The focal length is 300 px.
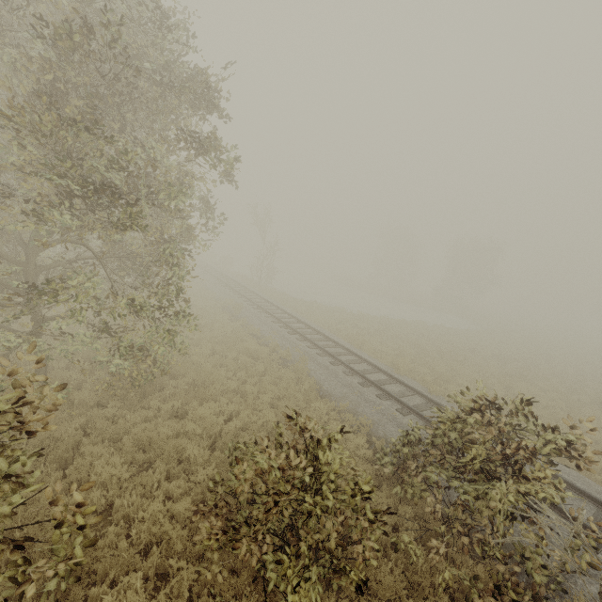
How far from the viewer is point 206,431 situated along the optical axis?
26.8ft

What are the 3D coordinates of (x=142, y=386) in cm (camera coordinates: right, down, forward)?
(-479, 257, 910)

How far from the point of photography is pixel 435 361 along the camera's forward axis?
712 inches

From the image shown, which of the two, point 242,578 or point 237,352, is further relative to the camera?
point 237,352

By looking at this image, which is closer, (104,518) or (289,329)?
(104,518)

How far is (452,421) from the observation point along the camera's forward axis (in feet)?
18.9

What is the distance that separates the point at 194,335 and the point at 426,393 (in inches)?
442

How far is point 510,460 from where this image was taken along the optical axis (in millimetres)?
5574

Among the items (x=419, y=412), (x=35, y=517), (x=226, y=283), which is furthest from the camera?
(x=226, y=283)

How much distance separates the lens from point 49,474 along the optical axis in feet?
20.5

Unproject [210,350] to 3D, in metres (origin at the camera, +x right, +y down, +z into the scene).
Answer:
(-4.25, 2.31, 14.08)

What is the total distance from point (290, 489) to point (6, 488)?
3.21m

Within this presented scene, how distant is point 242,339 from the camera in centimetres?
1569

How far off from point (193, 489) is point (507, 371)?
65.5 ft

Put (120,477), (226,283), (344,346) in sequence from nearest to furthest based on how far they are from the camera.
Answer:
(120,477), (344,346), (226,283)

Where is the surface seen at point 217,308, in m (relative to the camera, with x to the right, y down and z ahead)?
(-5.73, 0.49, 20.73)

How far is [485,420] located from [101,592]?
6902mm

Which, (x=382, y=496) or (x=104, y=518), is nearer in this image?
(x=104, y=518)

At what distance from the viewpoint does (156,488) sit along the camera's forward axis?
253 inches
